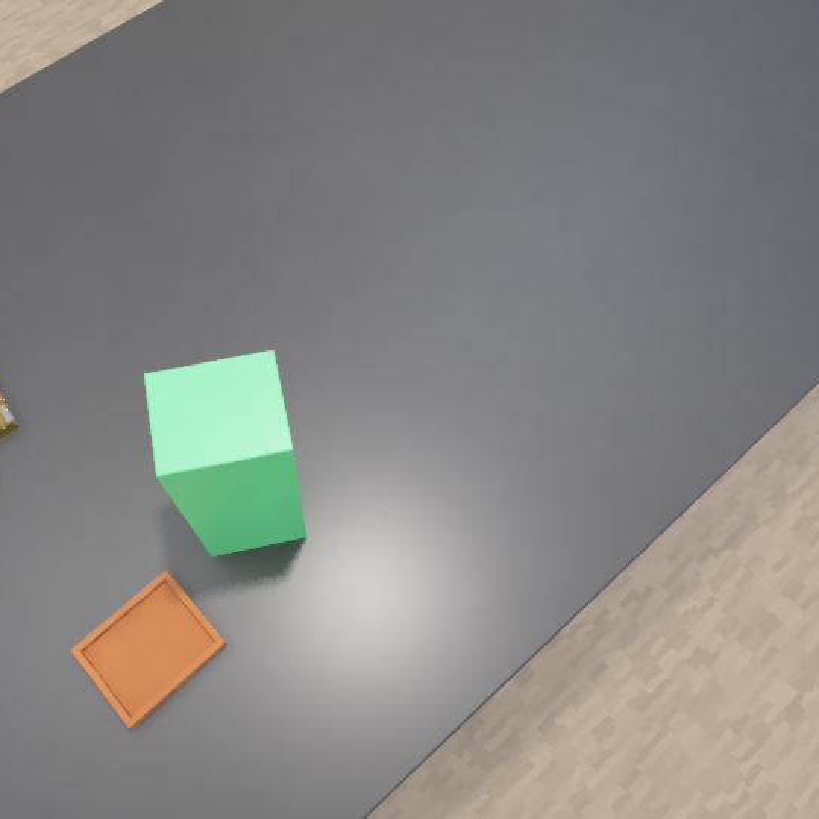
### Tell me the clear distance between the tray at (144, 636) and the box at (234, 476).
3.2 cm

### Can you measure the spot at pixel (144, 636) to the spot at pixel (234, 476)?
20.2 cm

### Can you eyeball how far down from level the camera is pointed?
67 deg

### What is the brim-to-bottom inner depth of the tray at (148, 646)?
0.8 cm

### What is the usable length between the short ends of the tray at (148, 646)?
7.7 cm

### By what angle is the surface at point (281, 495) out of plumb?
0 deg

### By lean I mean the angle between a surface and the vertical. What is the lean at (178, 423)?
90 deg

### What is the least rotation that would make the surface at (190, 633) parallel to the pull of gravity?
90 deg

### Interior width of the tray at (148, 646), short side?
6.1 cm

